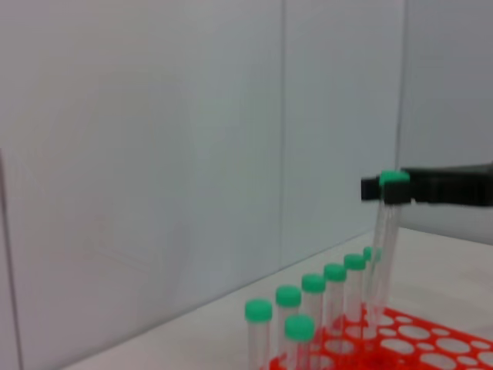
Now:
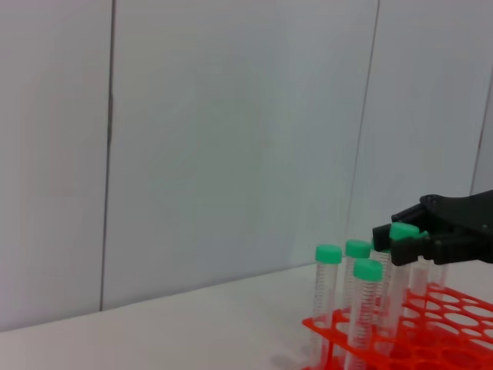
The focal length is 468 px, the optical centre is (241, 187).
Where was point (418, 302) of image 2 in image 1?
[354, 331]
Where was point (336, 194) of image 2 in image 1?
[266, 210]
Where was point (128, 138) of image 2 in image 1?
[27, 197]
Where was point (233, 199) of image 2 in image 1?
[158, 237]
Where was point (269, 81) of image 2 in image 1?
[181, 108]
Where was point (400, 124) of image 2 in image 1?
[322, 129]
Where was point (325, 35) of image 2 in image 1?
[235, 52]
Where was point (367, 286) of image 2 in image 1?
[299, 346]
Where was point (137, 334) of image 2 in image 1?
out of view
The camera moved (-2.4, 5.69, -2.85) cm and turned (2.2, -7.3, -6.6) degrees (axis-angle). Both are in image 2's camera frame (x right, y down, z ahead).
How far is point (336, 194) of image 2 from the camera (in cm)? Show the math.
Match in image 1: (266, 210)
Lens distortion: small
Corrected for the turn = (266, 210) rotated by (-2.2, 7.3, 6.6) degrees = (323, 235)
Parallax in y = 235 - 194 = 41 px
Pixels from centre = 235 - 187 = 48 px
Depth = (focal length · move down - pixels from centre · move ahead) / parallax = (468 · 5.69 - 48 · (-2.85)) / 41 = (2662.92 - (-136.8)) / 41 = 2799.72 / 41 = 68.3 cm
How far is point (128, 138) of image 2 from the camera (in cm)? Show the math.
Match in image 1: (27, 197)
Lens distortion: small
Corrected for the turn = (27, 197) rotated by (-2.2, 7.3, 6.6) degrees = (95, 194)
Parallax in y = 194 - 138 = 56 px
Pixels from centre = 194 - 187 = 7 px
Depth = (focal length · move down - pixels from centre · move ahead) / parallax = (468 · 5.69 - 7 · (-2.85)) / 56 = (2662.92 - (-19.95)) / 56 = 2682.87 / 56 = 47.9 cm
